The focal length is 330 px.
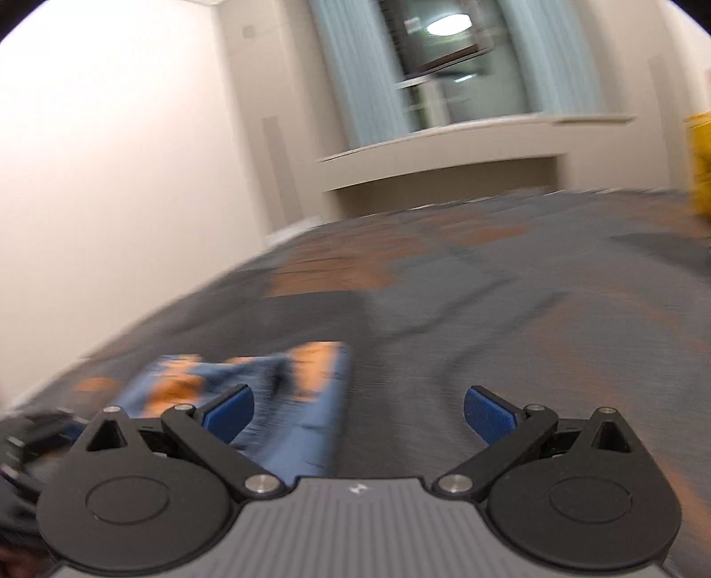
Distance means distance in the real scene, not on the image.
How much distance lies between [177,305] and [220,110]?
5.677 feet

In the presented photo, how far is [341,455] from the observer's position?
208 millimetres

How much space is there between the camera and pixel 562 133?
4.116ft

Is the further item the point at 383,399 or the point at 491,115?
the point at 491,115

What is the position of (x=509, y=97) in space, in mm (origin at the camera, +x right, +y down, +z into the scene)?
(1096, -1584, 1908)

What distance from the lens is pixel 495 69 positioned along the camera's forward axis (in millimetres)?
1866

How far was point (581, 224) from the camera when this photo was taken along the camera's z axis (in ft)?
1.97

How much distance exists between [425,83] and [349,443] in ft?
8.04

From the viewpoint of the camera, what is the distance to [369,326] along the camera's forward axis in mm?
384

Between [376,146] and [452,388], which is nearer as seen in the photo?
[452,388]

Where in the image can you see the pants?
(289, 400)

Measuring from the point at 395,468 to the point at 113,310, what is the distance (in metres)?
1.64

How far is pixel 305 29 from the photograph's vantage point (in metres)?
1.66

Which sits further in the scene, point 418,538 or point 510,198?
point 510,198

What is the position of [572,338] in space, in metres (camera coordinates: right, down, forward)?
(0.192, 0.025, 0.259)

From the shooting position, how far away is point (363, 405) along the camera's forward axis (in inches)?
9.98

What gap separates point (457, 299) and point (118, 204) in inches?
65.59

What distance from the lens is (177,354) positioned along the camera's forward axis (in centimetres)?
44.2
